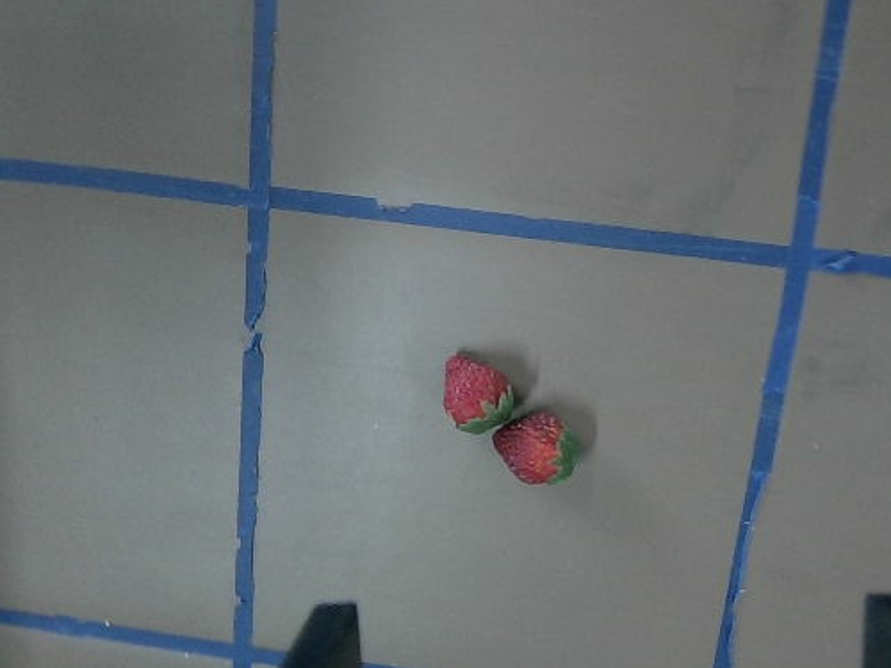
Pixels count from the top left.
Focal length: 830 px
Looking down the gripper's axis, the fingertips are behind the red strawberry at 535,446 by eight inches.
